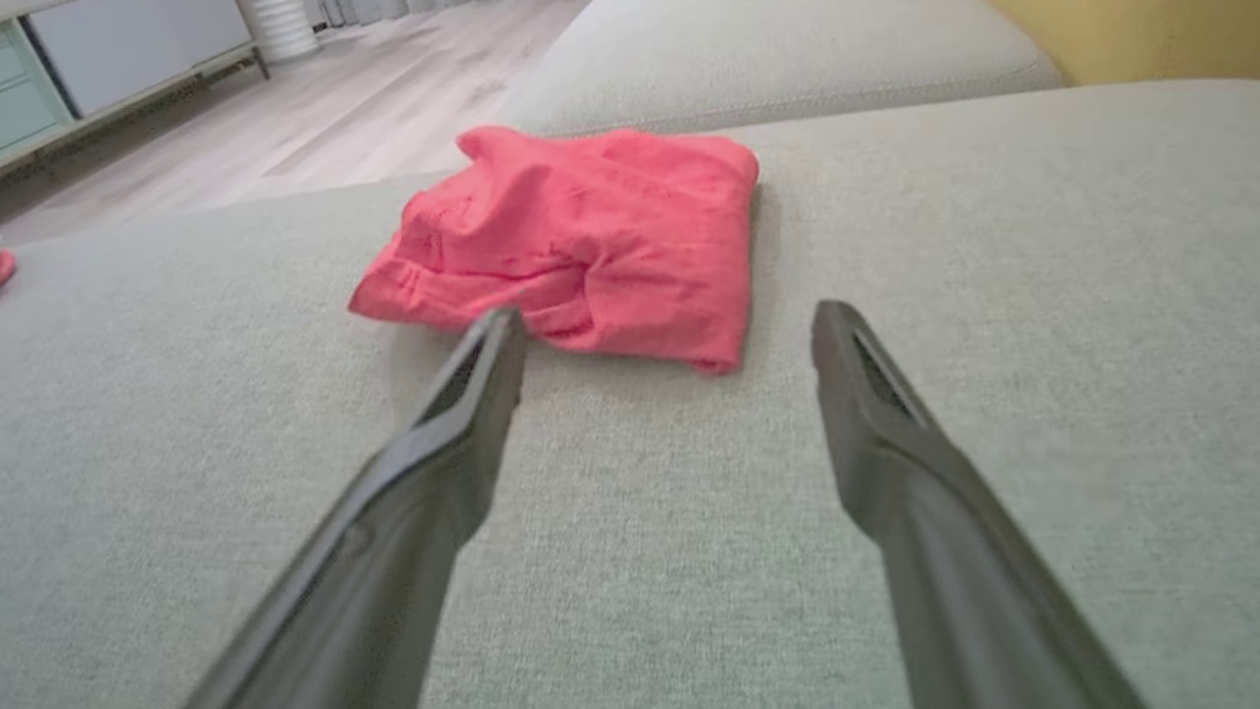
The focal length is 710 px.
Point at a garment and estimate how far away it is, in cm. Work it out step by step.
Location: (590, 229)
Edges: (408, 205), (749, 261)
Apparent size = √((749 − 408)² + (261 − 205)²) = 346 px
Actual size ≈ 13.3 cm
Depth = focal length × actual size / apparent size = 710 × 13.3 / 346 = 27.3 cm
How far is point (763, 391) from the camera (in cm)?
24.0
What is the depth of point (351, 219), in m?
0.43
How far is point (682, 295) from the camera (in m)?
0.24
